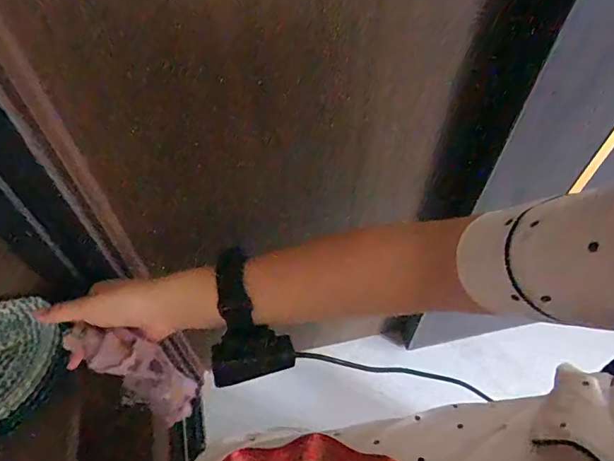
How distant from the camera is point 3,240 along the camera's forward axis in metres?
0.385

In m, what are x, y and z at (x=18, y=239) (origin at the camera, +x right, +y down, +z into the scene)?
(-0.236, 0.007, 0.385)

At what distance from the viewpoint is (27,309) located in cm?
45.0

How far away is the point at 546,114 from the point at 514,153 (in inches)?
2.12

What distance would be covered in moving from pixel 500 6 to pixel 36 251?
40.1cm

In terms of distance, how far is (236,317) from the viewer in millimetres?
407

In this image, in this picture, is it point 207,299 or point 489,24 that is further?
point 207,299

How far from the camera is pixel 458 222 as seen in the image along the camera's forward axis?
0.358 metres

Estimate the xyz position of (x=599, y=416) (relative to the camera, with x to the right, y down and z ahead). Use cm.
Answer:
(23.1, 14.7, 37.4)

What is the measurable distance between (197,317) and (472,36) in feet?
1.021

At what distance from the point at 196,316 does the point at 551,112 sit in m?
0.366

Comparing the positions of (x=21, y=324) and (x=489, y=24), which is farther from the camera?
(x=21, y=324)

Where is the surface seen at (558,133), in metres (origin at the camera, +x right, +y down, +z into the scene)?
(0.242, -0.094, 0.453)

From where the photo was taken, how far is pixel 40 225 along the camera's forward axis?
1.260 feet

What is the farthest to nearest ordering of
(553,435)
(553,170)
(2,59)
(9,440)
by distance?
(553,170)
(9,440)
(553,435)
(2,59)

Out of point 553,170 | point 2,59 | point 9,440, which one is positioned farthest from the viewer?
point 553,170

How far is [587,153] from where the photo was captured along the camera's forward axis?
48.4 cm

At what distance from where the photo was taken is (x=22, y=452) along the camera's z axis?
444 millimetres

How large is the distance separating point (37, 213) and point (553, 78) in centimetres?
43.0

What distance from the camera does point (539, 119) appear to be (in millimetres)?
431

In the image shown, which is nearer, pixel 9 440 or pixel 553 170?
pixel 9 440

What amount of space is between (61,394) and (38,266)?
137mm

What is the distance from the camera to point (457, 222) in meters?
0.358
